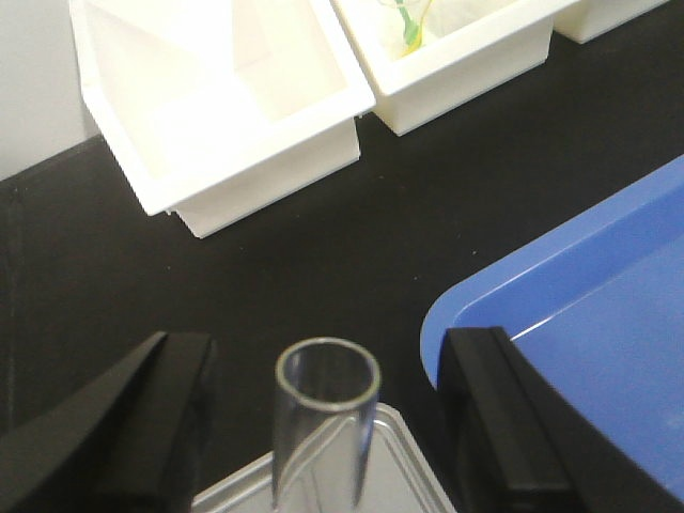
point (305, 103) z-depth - 39.4 cm
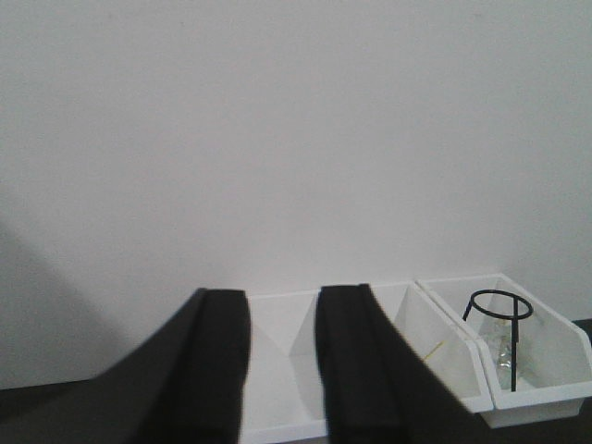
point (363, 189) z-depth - 70.8 cm
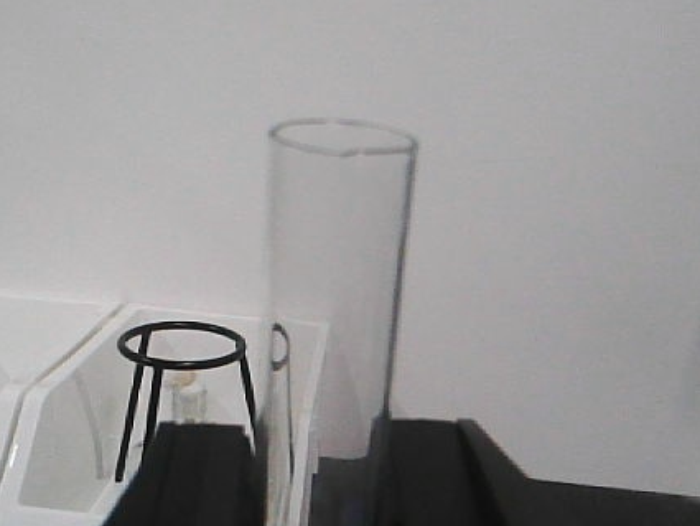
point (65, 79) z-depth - 60.6 cm
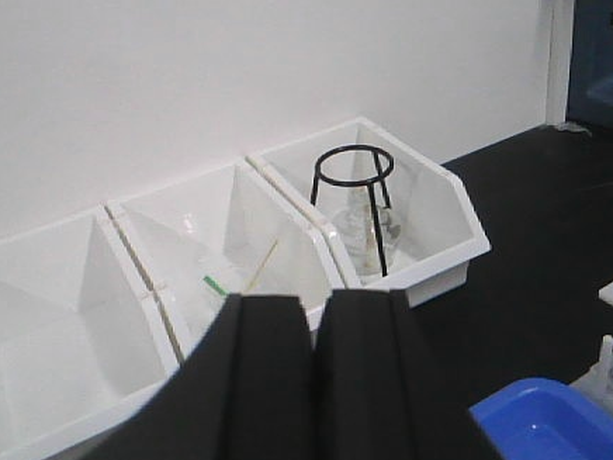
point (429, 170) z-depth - 71.9 cm
